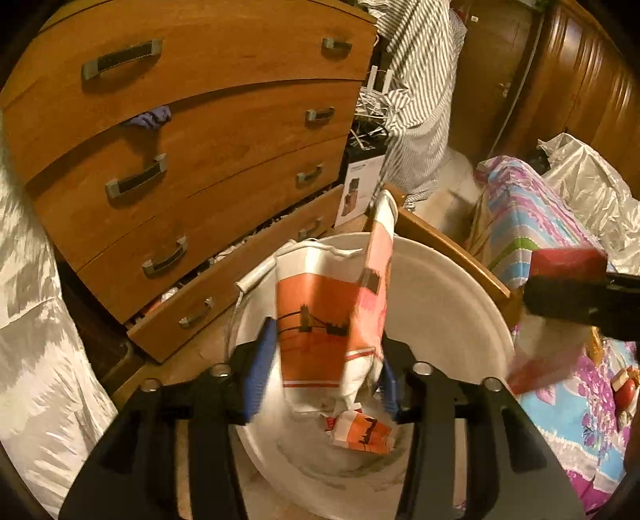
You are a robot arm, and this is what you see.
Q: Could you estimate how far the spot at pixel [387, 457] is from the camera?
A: 20.0 cm.
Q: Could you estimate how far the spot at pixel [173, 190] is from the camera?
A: 34.2 cm.
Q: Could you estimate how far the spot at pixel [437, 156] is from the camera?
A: 122.8 cm.
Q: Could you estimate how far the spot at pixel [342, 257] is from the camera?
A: 10.2 cm.
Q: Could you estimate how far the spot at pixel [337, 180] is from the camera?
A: 81.1 cm.
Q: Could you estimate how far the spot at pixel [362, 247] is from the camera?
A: 23.3 cm.
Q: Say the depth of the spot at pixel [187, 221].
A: 41.0 cm.
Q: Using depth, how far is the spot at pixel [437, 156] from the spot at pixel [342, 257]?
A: 145.5 cm.
